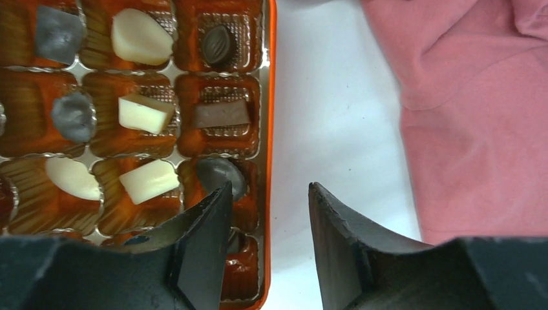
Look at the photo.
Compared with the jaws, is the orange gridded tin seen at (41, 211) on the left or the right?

left

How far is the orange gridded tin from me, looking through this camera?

16.0 centimeters

